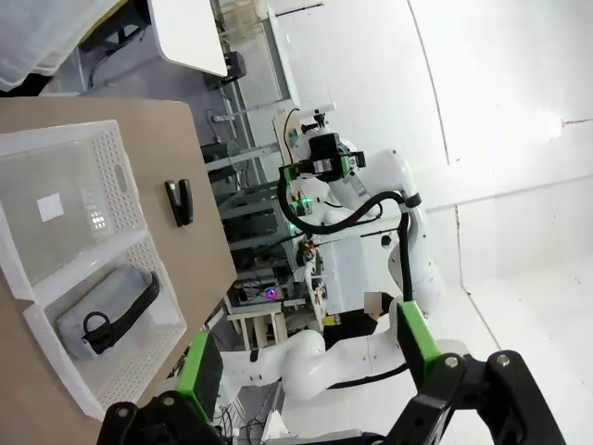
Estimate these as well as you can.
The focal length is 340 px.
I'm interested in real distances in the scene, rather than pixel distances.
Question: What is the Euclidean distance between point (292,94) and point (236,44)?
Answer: Around 1.27m.

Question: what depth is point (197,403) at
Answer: Around 0.11m.

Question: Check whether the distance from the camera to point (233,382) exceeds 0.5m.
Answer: Yes.

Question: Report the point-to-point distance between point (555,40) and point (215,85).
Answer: Around 4.36m.

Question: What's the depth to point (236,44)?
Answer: Around 3.76m.

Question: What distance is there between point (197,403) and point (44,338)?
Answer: Around 0.39m.

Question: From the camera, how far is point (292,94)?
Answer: Around 3.28m.

